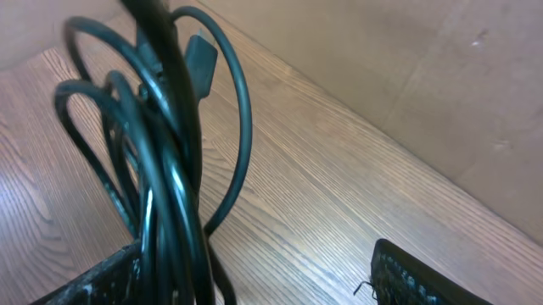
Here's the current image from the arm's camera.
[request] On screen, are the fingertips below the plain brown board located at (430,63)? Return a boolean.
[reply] True.
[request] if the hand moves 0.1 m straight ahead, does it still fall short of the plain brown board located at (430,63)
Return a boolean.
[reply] True
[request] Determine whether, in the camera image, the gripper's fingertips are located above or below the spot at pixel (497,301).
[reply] Above.
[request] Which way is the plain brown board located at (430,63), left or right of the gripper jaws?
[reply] Right.
